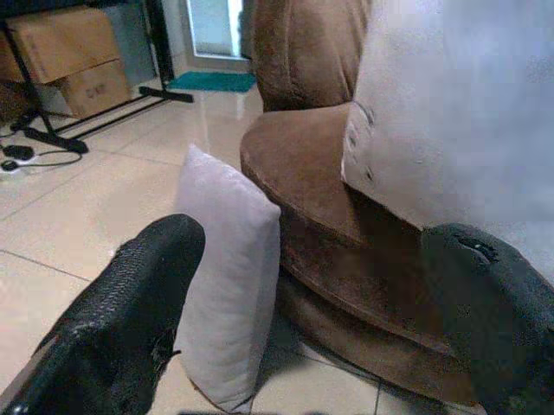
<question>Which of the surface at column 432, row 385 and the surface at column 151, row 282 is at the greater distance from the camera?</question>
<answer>My answer is the surface at column 432, row 385.</answer>
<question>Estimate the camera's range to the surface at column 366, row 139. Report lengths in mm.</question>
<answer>It's 339 millimeters away.</answer>
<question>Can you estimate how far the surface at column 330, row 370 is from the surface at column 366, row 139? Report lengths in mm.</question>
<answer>roughly 497 millimeters</answer>
